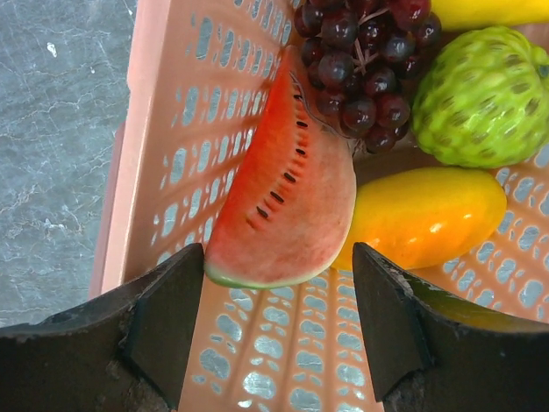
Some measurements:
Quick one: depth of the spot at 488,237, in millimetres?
196 millimetres
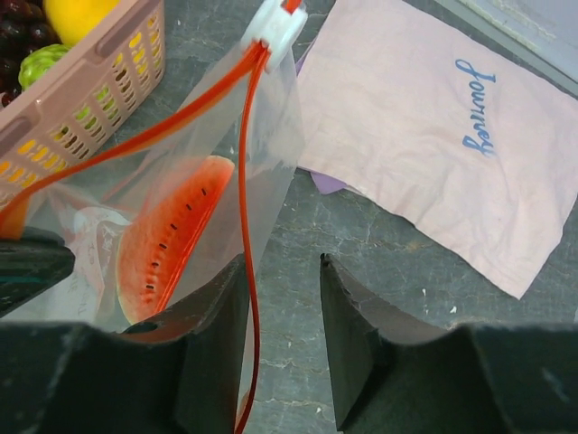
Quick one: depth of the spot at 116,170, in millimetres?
356 millimetres
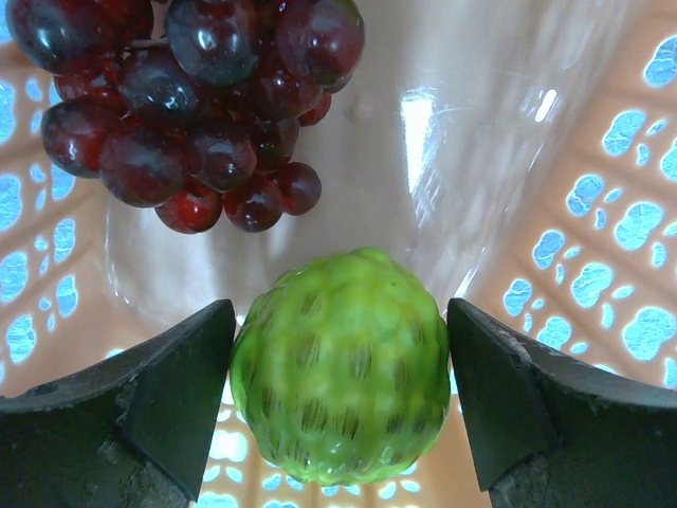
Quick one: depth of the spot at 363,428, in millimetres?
107 millimetres
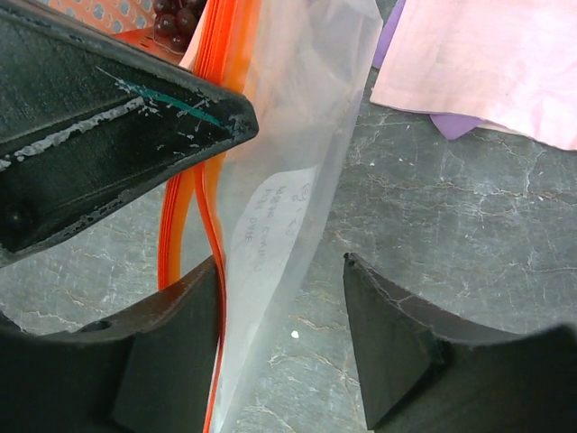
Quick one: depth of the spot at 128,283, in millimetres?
393 millimetres
